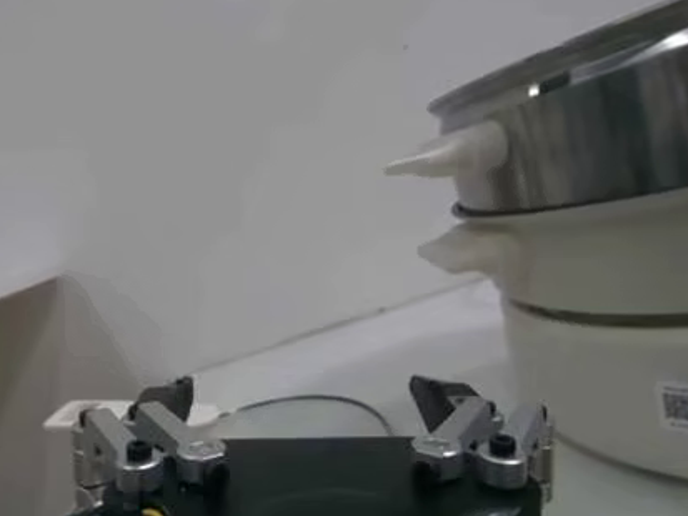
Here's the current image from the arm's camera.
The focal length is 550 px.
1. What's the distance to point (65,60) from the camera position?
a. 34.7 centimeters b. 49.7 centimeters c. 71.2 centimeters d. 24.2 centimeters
c.
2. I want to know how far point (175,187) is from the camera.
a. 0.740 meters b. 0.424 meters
a.
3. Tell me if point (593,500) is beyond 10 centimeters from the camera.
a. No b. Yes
b.
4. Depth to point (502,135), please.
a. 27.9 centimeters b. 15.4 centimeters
a.
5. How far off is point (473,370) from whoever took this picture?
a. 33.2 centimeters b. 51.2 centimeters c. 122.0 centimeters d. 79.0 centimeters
b.
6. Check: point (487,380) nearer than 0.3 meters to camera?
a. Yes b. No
b.
